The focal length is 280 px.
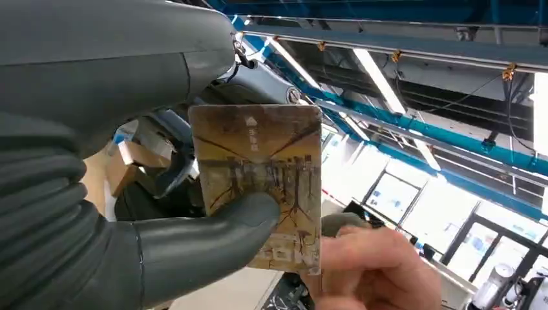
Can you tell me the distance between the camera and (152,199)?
676mm

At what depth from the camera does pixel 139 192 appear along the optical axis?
0.694 m
